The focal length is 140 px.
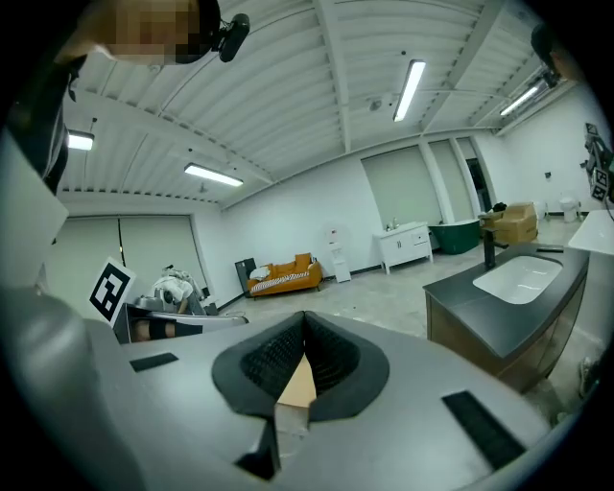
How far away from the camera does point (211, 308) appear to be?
287.0 centimetres

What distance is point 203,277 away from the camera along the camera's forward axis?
10.449 feet

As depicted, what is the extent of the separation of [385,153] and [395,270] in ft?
8.912

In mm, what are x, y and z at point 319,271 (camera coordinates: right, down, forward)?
(313, 701, 3331)

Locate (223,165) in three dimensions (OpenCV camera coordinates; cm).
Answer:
(-156.1, -143.4, 230.3)

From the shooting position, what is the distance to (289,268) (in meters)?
3.508

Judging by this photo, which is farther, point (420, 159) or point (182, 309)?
point (420, 159)

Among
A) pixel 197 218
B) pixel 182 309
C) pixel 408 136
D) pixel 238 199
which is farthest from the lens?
pixel 238 199

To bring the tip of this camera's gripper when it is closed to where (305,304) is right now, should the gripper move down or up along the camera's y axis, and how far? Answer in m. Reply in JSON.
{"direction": "down", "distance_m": 1.068}

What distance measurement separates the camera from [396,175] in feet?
9.462

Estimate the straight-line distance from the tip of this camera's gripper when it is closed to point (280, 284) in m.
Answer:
3.152

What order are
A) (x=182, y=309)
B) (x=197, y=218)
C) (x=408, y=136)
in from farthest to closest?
(x=197, y=218) > (x=408, y=136) > (x=182, y=309)

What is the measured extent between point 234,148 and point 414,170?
12.594 feet

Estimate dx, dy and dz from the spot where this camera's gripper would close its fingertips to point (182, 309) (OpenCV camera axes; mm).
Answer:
(-1802, 933, 1511)

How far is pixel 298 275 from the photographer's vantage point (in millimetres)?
3069

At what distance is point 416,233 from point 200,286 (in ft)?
16.210

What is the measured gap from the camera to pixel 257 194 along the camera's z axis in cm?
372.3

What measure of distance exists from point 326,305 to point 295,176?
116.45 inches

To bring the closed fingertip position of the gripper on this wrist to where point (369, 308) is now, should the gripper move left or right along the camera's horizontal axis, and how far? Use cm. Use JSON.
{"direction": "right", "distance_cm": 85.4}

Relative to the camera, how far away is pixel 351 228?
124.68 inches

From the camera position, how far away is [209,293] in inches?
126.30

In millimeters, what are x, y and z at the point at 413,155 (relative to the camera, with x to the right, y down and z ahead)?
(2571, -2084, 2721)

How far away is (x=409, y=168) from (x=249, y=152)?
3.495 metres

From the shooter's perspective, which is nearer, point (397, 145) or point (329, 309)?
point (329, 309)

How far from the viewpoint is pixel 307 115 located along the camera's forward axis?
1789mm

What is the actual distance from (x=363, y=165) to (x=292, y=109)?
6.972 feet

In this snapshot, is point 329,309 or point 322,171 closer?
point 329,309
